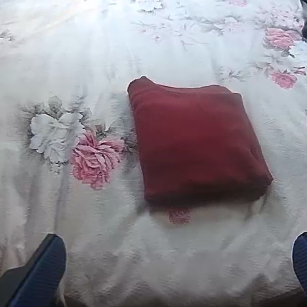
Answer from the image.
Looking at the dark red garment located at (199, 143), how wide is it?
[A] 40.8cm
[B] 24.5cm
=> B
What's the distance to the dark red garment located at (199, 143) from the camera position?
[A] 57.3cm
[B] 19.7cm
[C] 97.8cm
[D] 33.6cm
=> A
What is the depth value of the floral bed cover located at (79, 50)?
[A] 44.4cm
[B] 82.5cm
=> B
